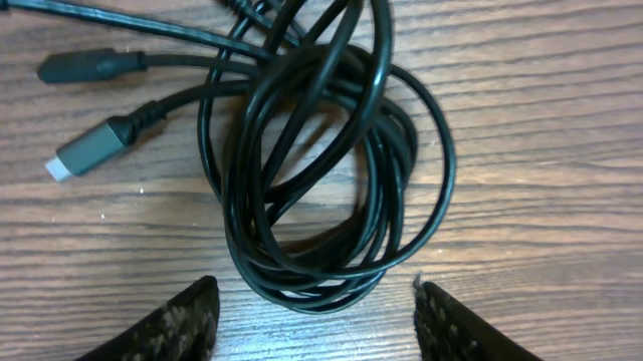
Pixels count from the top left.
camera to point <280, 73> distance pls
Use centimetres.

about 10.2 cm

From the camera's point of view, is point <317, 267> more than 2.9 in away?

yes

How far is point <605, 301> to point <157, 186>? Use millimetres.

about 254 mm

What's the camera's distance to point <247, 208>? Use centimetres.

about 10.9 cm

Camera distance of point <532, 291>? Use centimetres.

about 18.2 cm

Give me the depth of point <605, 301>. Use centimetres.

about 19.1 cm

